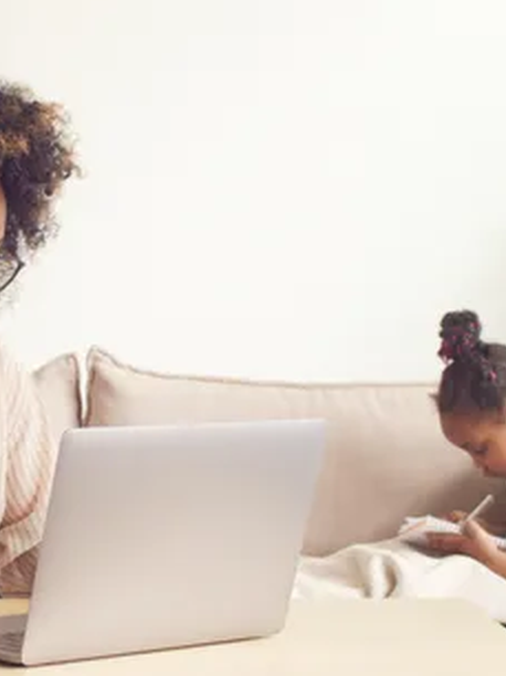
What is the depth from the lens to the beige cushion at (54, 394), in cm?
304.7
